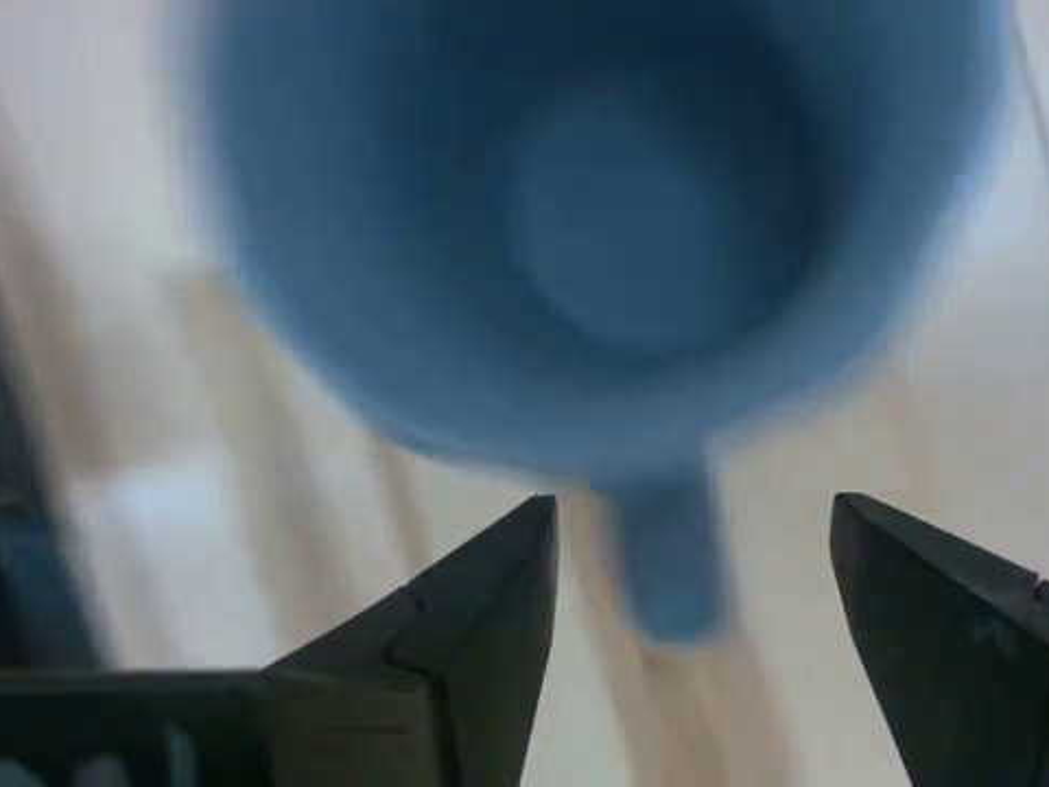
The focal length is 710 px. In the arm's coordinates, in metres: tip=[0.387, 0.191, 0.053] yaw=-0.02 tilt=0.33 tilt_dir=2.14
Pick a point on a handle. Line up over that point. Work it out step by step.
Handle: pixel (672, 560)
Spot straight below the gripper: (719, 456)
Offset right in the image ≈ -0.010 m
Offset up in the image ≈ -0.026 m
Image right, in the arm's axes = (cos(yaw), sin(yaw)) = (cos(-0.02), sin(-0.02)) = (1.000, -0.020)
Image up, in the arm's axes = (-sin(yaw), cos(yaw)) = (0.020, 1.000)
Move = offset right × image right + offset up × image up = -0.010 × (1.000, -0.020) + (-0.026) × (0.020, 1.000) = (-0.011, -0.026) m
Goal = tip + move = (0.387, 0.191) + (-0.011, -0.026) = (0.376, 0.165) m
Length of the move = √((-0.011)² + (-0.026)²) = 0.028 m
Lined up to begin with (within 0.02 m)? 0.028 ≥ 0.02, so no
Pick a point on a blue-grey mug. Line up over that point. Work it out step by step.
Blue-grey mug: pixel (588, 204)
Spot straight below the gripper: (719, 456)
Offset right in the image ≈ -0.031 m
Offset up in the image ≈ 0.058 m
Image right, in the arm's axes = (cos(yaw), sin(yaw)) = (cos(-0.02), sin(-0.02)) = (1.000, -0.020)
Image up, in the arm's axes = (-sin(yaw), cos(yaw)) = (0.020, 1.000)
Move = offset right × image right + offset up × image up = -0.031 × (1.000, -0.020) + 0.058 × (0.020, 1.000) = (-0.030, 0.059) m
Goal = tip + move = (0.387, 0.191) + (-0.030, 0.059) = (0.357, 0.250) m
Length of the move = √((-0.030)² + 0.059²) = 0.066 m
Lined up to begin with (within 0.02 m)? 0.066 ≥ 0.02, so no
